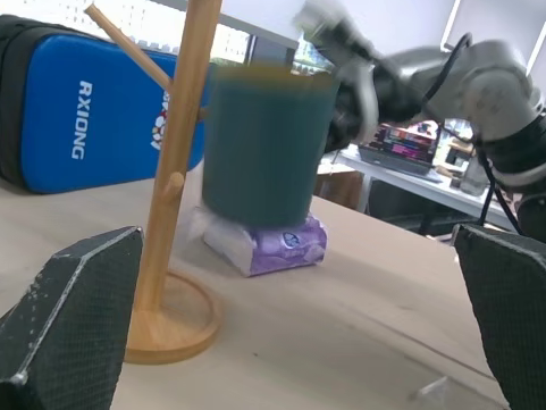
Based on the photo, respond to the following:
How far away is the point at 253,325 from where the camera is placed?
37.2 centimetres

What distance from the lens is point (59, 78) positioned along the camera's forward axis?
1.556 feet

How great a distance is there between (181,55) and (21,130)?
297 millimetres

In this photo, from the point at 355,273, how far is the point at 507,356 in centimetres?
46.5

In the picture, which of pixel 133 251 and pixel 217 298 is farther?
pixel 217 298

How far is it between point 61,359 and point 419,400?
33.6cm

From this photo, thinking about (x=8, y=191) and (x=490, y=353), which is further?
(x=8, y=191)

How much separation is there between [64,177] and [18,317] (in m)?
0.504

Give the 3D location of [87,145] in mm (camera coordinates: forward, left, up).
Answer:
(529, 221, 71)

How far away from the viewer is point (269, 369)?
322 millimetres

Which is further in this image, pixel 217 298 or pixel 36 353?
pixel 217 298

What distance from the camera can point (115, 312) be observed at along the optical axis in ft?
0.268

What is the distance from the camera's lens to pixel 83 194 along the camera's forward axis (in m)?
0.534

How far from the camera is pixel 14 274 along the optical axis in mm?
342

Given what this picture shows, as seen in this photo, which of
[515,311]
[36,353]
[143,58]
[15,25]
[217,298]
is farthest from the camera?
[15,25]

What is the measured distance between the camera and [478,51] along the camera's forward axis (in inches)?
15.29

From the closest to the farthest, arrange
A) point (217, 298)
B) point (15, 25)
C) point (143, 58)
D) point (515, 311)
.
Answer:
point (515, 311) < point (143, 58) < point (217, 298) < point (15, 25)

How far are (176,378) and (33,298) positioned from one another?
24.1 cm

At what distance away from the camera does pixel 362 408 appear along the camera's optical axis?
0.310 meters

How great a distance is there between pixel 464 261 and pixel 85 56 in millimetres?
493

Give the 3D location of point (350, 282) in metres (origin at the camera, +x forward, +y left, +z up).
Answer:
(0.509, -0.087, -0.088)

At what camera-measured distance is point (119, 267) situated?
0.085 meters

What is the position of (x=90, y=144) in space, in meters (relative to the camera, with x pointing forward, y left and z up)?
(0.530, 0.219, 0.072)
